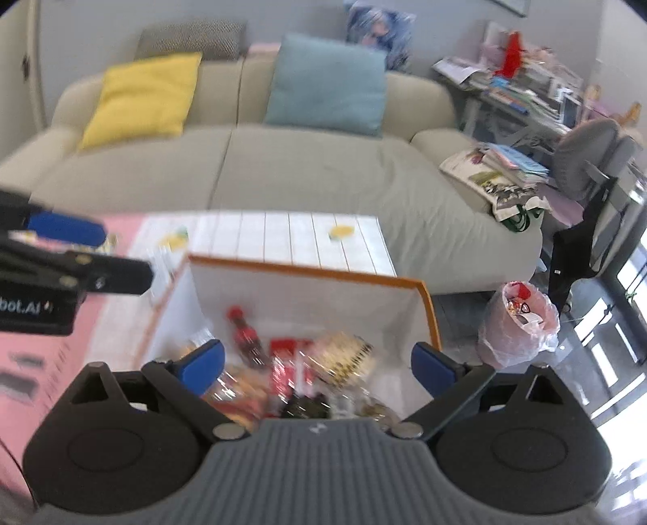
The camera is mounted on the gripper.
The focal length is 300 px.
[INFO] the checked label at pixel (341,355) camera range (centimetres): 37
[INFO] d(the checked label at pixel (341,355), the pink plastic bag at pixel (521,322)) (centimetres): 69
[INFO] the beige sofa at pixel (307,169) camera distance (centimetres): 79
[INFO] closer to camera (the pink plastic bag at pixel (521,322) vs the point at (414,311)): point at (414,311)
[INFO] the small red-capped bottle at pixel (244,333) range from camera (centimetres): 39
[INFO] depth at the red packet at pixel (284,359) (centimetres): 38
[INFO] measured depth of the point at (101,202) (centimetres): 62
[INFO] the point at (254,105) depth estimate (centimetres): 110
